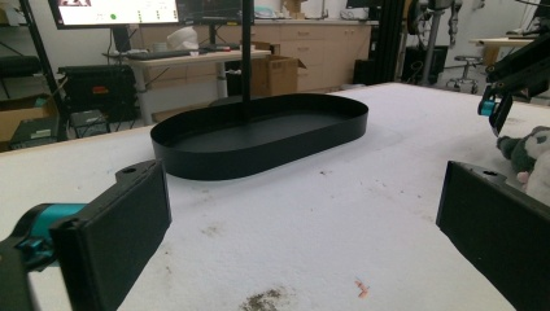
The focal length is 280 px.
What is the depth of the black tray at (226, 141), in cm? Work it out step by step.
True size: about 25.4 cm
Edges: (156, 153), (366, 119)
Size in pixels = sqrt((366 - 156)^2 + (153 - 119)^2) = 213 px
Distance from the camera = focal length * true size / size in pixels = 280 * 25.4 / 213 = 33.4 cm
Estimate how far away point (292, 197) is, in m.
0.244
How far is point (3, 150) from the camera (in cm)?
190.0
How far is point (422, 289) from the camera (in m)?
0.157
